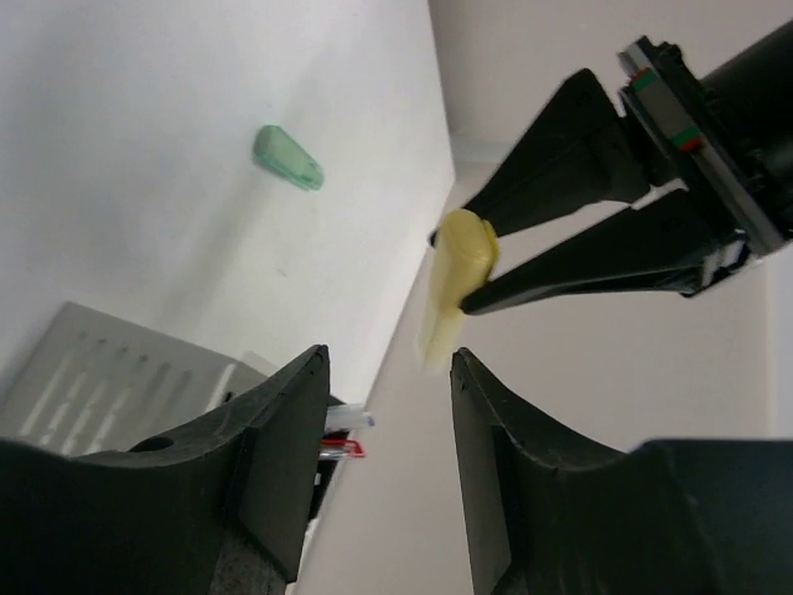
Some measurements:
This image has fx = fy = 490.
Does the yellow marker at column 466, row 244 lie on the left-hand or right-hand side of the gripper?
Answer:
The answer is right.
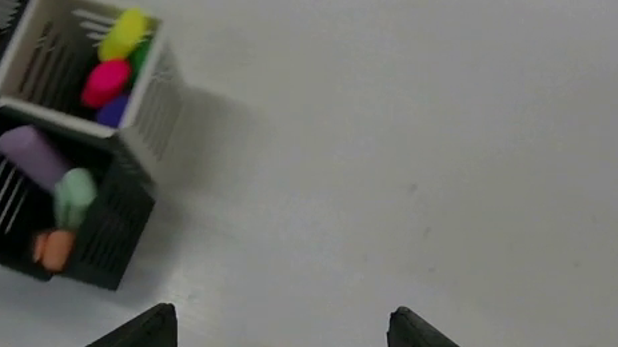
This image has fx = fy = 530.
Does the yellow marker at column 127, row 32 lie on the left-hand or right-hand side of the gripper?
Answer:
The answer is left.
